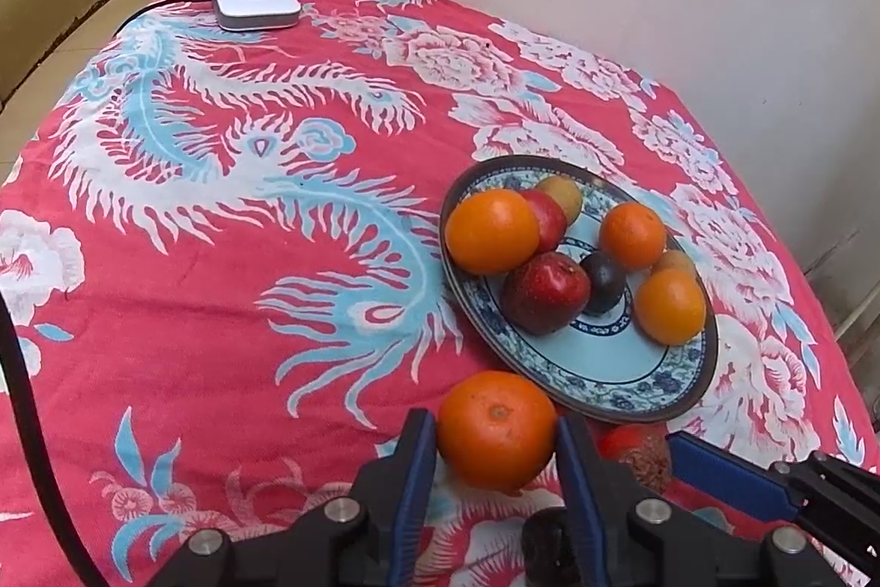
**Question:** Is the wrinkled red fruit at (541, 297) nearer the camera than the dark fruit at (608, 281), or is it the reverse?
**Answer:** wrinkled red fruit

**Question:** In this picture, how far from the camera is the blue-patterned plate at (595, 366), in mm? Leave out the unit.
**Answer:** 186

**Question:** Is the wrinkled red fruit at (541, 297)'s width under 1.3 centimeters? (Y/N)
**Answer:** N

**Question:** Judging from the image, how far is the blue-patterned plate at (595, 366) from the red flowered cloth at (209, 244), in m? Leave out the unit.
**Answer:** 0.162

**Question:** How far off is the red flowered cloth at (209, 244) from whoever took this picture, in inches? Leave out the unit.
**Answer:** 5.9

